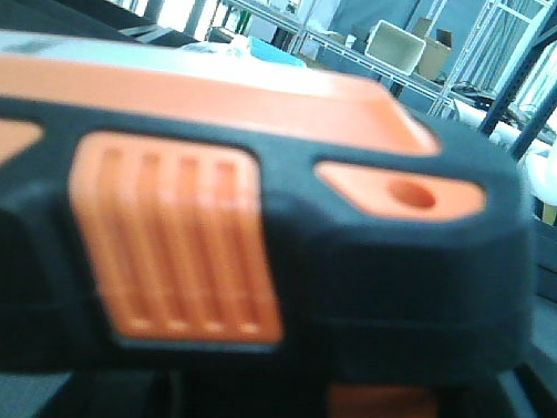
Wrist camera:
* **real distance pixel [370, 109] to pixel [419, 163]:** 1.5 centimetres
* **pixel [177, 70] observed depth:** 7.7 centimetres
* **true distance pixel [415, 122] to pixel [177, 70]:** 3.4 centimetres
* **pixel [308, 161] depth estimate:** 6.0 centimetres
* **nearer to lens (pixel [370, 109] / pixel [175, 413]):** pixel [370, 109]
* **pixel [225, 345] distance to camera:** 6.1 centimetres
